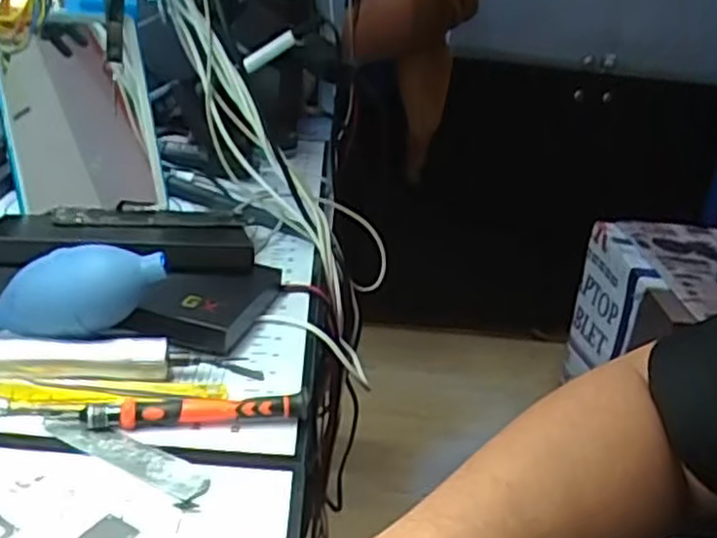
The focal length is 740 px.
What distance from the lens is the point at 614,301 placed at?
924 mm

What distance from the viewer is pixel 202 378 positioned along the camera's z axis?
17.11 inches

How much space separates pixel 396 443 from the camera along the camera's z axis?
1602 millimetres

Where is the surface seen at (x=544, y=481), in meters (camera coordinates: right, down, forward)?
(0.079, 0.091, 0.316)

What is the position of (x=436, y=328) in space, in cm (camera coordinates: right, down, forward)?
(21.8, 16.7, 206.2)

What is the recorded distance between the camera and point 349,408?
68.8 cm

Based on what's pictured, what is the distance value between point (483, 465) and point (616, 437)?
67mm

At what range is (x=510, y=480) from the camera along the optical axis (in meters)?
0.316

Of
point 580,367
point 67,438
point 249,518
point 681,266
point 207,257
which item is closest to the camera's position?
point 249,518

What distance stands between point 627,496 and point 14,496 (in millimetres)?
279

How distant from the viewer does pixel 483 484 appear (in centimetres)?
31.6

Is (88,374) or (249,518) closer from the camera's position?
(249,518)

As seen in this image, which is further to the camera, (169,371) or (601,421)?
(169,371)

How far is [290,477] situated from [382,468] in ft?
3.934

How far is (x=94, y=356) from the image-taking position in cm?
41.1

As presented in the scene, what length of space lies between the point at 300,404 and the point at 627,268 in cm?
60.4

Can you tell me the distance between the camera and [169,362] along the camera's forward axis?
1.391 feet

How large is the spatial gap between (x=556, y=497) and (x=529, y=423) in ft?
0.165

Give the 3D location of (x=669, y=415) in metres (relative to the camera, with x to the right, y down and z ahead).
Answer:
(0.153, 0.072, 0.363)

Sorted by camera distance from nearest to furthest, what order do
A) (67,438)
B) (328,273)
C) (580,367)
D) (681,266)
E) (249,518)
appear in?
(249,518) < (67,438) < (328,273) < (681,266) < (580,367)

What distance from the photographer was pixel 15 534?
0.317 meters

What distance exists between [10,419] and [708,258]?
0.824 m

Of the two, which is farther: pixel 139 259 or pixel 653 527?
pixel 139 259
